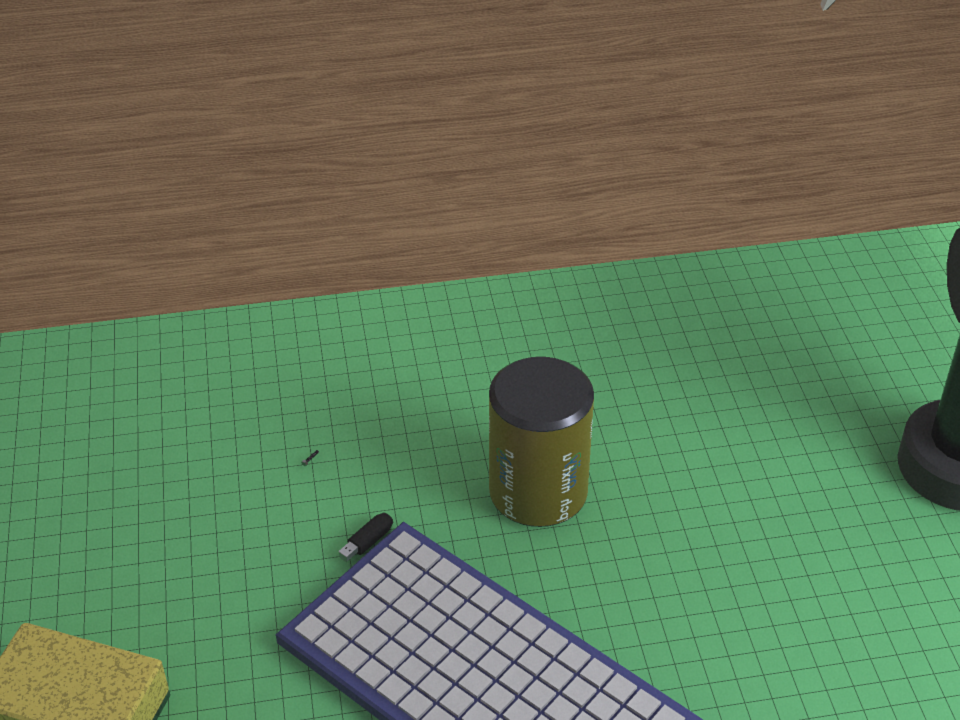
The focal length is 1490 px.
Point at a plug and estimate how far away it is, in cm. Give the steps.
Position in the image: (366, 536)
Opposite edges: (341, 558), (389, 516)
Size in the image = sqrt((389 - 341)^2 + (558 - 516)^2) = 64 px
Actual size: about 4.8 cm
Depth = focal length * actual size / size in the image = 1490 * 4.8 / 64 = 111.8 cm
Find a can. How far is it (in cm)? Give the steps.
Position in the image: (540, 440)
Opposite edges: (541, 357), (541, 526)
Size in the image = 526 - 357 = 169 px
Actual size: about 12.5 cm
Depth = focal length * actual size / size in the image = 1490 * 12.5 / 169 = 110.2 cm
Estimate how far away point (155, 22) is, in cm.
340.2
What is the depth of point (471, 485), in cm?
112.7
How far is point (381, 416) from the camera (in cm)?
118.0
